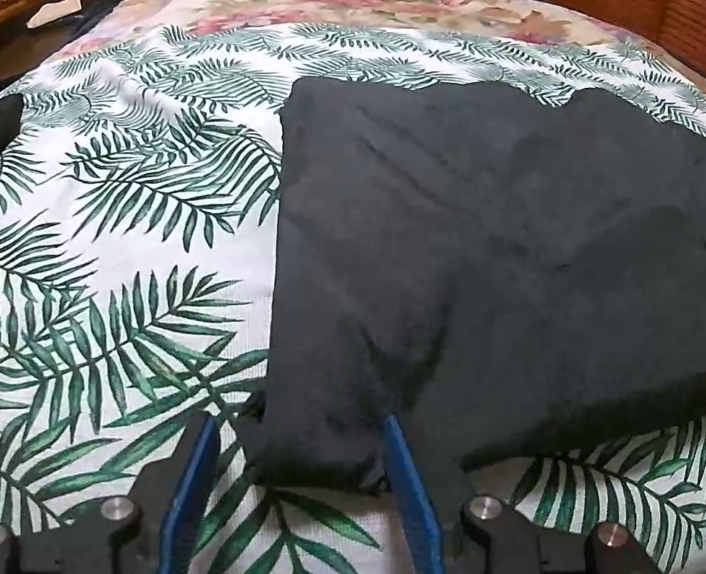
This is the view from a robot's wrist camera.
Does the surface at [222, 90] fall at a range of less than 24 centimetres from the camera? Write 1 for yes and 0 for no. 0
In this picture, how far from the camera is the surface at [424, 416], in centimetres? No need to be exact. 13 centimetres
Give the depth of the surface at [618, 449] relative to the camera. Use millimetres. 147 millimetres
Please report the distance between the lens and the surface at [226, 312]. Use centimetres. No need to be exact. 17 centimetres
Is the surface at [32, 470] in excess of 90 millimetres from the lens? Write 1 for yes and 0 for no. 1
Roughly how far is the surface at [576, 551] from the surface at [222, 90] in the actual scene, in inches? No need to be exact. 17 inches
